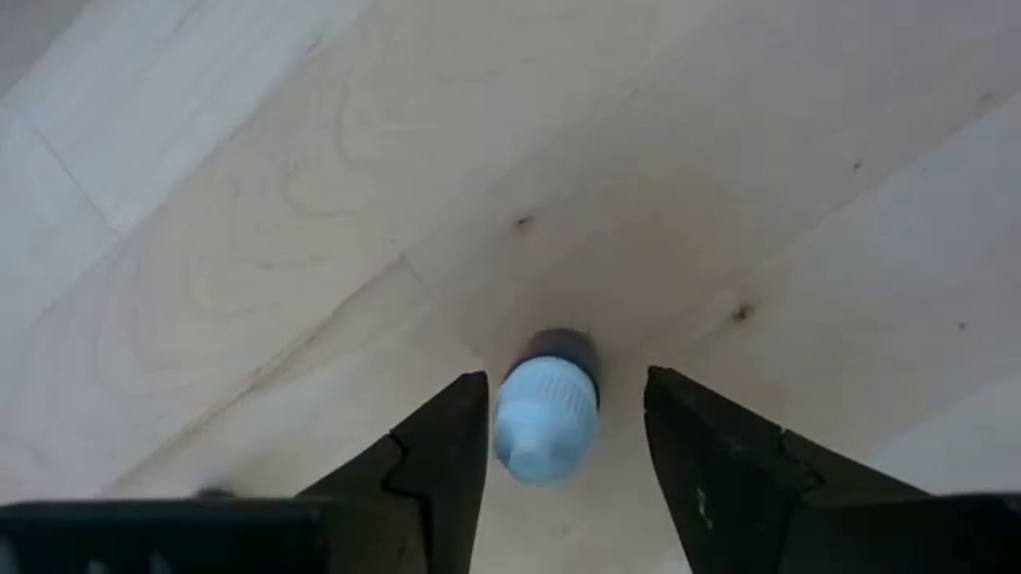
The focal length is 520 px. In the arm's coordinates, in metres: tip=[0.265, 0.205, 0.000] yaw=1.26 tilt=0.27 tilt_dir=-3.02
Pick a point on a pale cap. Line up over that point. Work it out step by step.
Pale cap: pixel (546, 418)
Spot straight below the gripper: (562, 382)
Gap right in the picture ~ -0.001 m
Gap up in the picture ~ 0.001 m
Picture right, in the arm's axes = (cos(yaw), sin(yaw)) = (cos(1.26), sin(1.26)) = (0.306, 0.952)
Picture up, in the arm's axes = (-sin(yaw), cos(yaw)) = (-0.952, 0.306)
Move = gap right * picture right + gap up * picture up = -0.001 * (0.306, 0.952) + 0.001 * (-0.952, 0.306) = (-0.001, -0.001) m
New position = tip + move = (0.265, 0.205) + (-0.001, -0.001) = (0.264, 0.204) m
Length of the move = sqrt((-0.001)**2 + (-0.001)**2) = 0.001 m
Lined up already (within 0.02 m)? 0.001 < 0.02, so yes
